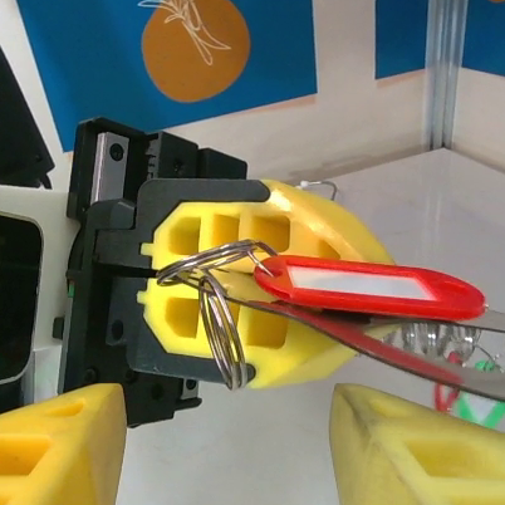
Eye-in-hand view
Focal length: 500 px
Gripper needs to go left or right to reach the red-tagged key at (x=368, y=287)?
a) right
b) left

a)

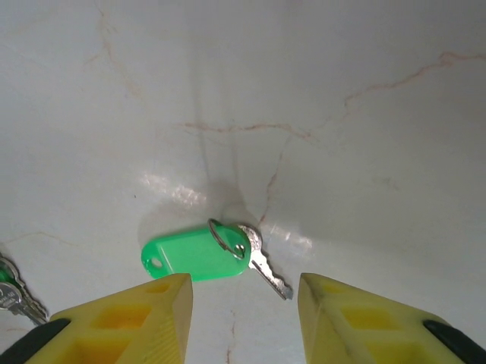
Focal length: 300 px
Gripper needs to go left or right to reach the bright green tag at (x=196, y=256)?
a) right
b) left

b)

